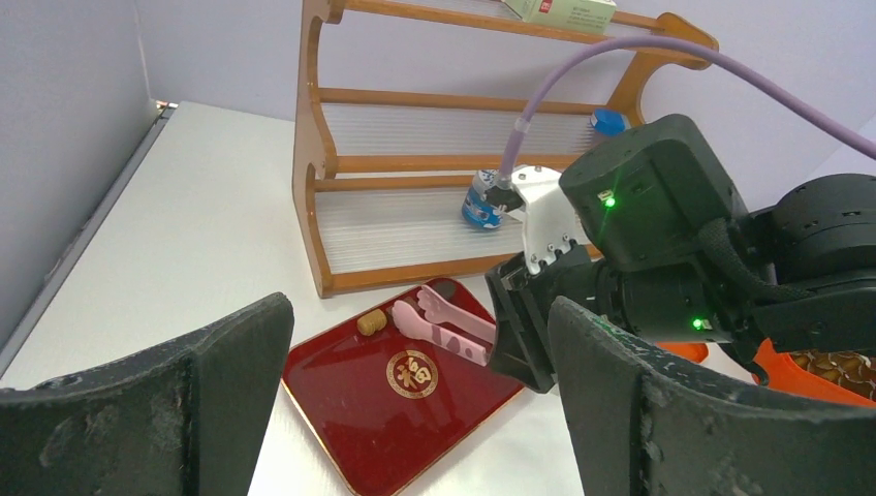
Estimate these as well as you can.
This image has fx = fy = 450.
Does the red tray @ [387, 421] lie on the left-hand or right-hand side of the gripper?
Left.
Along the direction of approach, how far does the red tray @ [387, 421] lie ahead of the tips, in inches?
2.5 inches.
